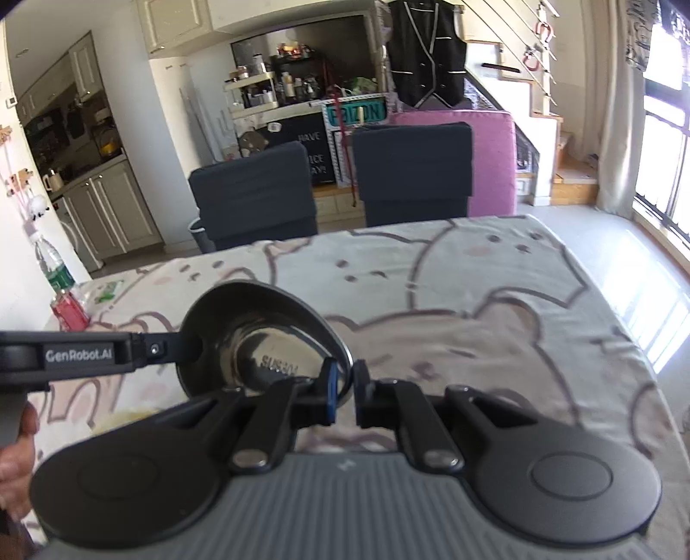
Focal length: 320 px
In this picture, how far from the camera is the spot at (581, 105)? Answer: Around 183 centimetres.
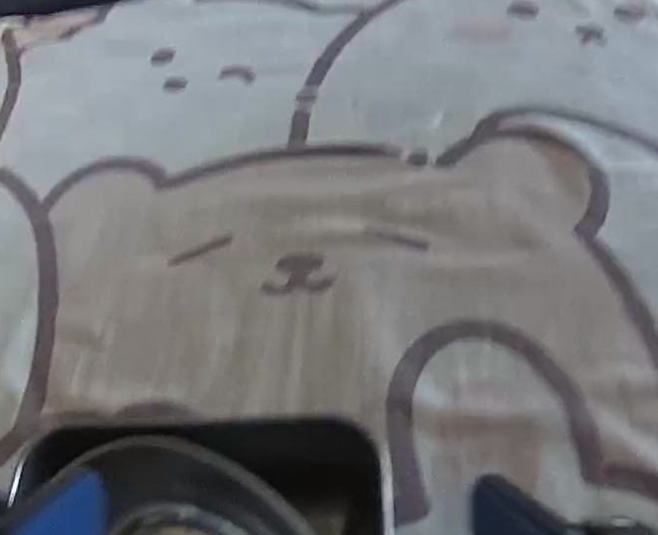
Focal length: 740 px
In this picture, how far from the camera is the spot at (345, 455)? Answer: Around 25 centimetres.
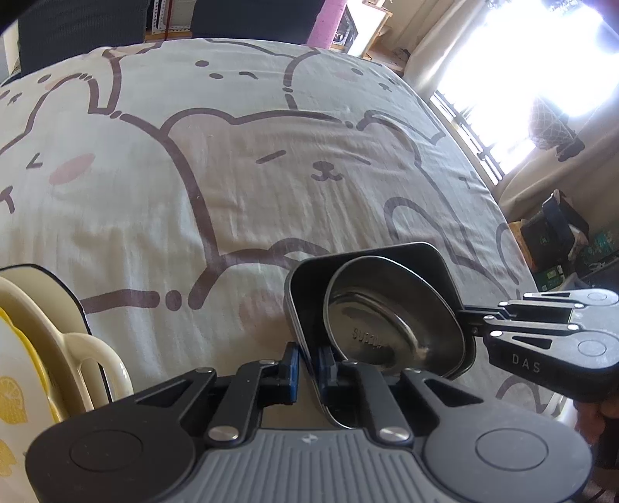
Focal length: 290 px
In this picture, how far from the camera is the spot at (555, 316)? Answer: Around 15 centimetres.
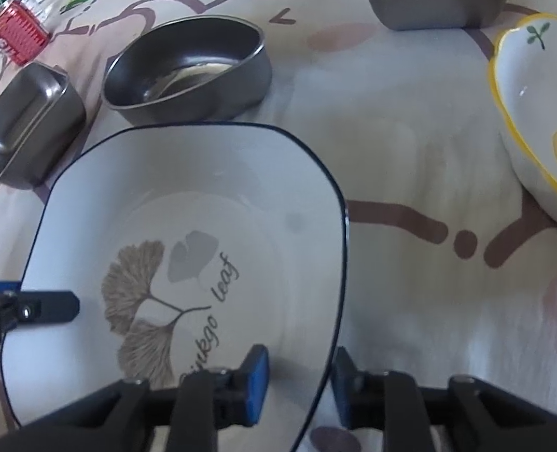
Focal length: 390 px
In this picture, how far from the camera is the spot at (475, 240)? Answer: Around 17 centimetres.
